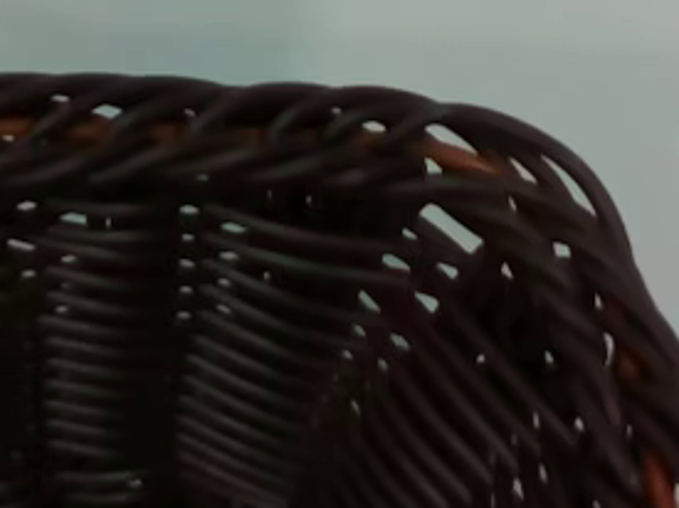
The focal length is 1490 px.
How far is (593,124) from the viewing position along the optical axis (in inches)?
17.29

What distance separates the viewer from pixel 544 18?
456mm

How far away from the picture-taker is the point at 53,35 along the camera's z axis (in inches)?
17.26

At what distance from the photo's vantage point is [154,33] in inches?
17.41

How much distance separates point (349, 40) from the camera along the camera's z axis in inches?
17.59

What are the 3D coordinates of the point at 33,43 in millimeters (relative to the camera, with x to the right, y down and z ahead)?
(-91, -63, 437)

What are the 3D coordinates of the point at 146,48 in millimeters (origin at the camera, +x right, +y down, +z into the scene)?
(-57, -61, 440)

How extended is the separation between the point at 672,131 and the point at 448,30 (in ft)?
0.24

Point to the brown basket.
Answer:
[70, 378]

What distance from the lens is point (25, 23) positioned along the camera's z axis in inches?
17.32

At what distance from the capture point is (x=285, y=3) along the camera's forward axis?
1.480 feet

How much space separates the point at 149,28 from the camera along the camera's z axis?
0.44 meters
